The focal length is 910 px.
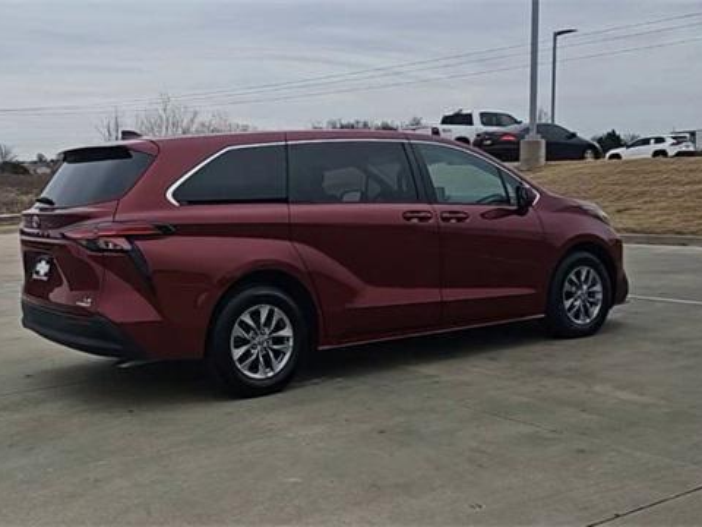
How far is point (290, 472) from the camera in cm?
452

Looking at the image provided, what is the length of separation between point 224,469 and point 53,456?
1.01m

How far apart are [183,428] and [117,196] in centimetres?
156

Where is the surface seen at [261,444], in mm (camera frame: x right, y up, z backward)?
(-493, -990, -4983)

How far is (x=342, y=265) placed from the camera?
6.44 metres

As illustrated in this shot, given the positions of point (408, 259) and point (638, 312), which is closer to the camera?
point (408, 259)

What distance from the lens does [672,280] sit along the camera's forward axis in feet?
37.6

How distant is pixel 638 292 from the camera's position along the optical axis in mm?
10509

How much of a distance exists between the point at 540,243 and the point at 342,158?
1.90m

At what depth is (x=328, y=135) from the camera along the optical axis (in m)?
6.76

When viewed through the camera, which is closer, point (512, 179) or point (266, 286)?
point (266, 286)

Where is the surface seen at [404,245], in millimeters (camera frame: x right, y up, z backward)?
(393, 135, -6743)

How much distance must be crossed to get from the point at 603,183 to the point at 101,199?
778 inches

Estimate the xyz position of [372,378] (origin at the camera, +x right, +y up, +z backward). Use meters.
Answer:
(0.15, -0.82, -6.50)

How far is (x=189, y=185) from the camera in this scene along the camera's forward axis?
19.4ft

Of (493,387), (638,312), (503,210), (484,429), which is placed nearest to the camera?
(484,429)

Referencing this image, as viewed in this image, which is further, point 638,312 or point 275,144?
point 638,312

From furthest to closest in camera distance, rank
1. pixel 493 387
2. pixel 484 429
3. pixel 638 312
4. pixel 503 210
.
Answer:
1. pixel 638 312
2. pixel 503 210
3. pixel 493 387
4. pixel 484 429

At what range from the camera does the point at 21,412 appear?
588cm

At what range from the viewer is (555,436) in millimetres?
5011

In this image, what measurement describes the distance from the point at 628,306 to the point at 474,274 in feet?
9.56

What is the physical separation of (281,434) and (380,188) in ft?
7.64

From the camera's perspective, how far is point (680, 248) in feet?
52.0
